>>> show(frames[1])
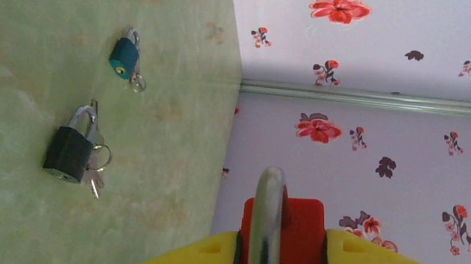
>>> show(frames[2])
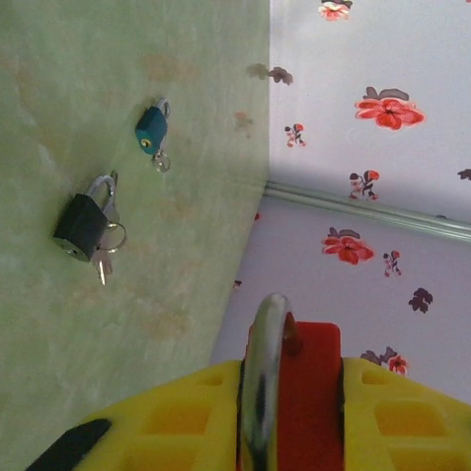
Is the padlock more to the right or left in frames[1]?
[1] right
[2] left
2
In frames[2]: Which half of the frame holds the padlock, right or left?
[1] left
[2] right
1
